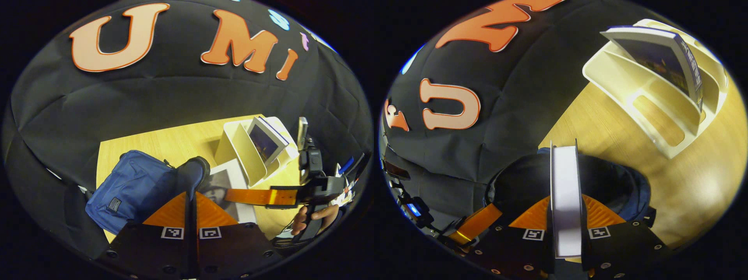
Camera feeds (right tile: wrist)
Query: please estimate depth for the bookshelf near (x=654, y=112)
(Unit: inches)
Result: The bookshelf near (x=654, y=112) sits about 9.8 in away.
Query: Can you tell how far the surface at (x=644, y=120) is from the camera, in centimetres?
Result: About 27.1 cm.
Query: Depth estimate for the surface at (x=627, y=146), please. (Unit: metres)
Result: Close to 0.309 m.
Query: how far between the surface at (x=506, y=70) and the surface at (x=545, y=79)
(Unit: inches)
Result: The distance is about 6.0 in.
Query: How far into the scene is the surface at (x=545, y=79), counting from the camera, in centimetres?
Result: About 41.2 cm.
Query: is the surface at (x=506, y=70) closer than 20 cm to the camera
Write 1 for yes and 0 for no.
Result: 0
